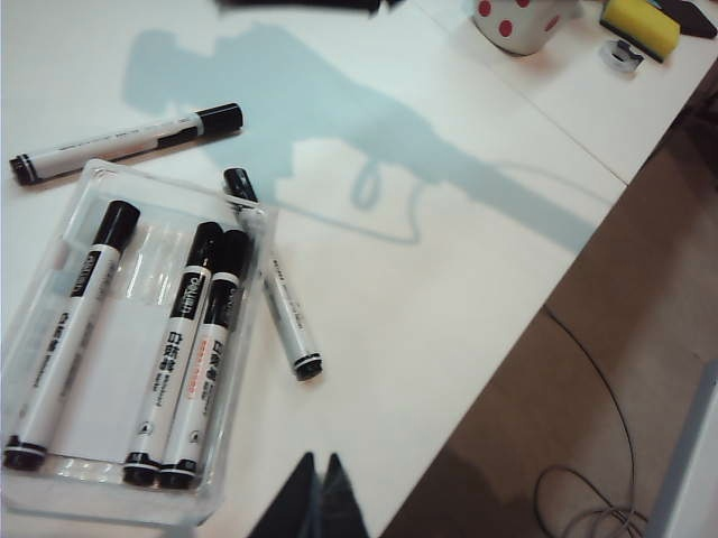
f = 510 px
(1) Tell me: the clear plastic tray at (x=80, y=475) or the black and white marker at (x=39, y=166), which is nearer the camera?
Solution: The clear plastic tray.
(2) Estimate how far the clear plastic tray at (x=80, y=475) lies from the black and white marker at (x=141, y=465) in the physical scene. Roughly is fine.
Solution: 3 cm.
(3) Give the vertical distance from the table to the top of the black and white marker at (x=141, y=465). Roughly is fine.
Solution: 2 cm.
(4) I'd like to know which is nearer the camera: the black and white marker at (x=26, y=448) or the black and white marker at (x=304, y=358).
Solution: The black and white marker at (x=26, y=448).
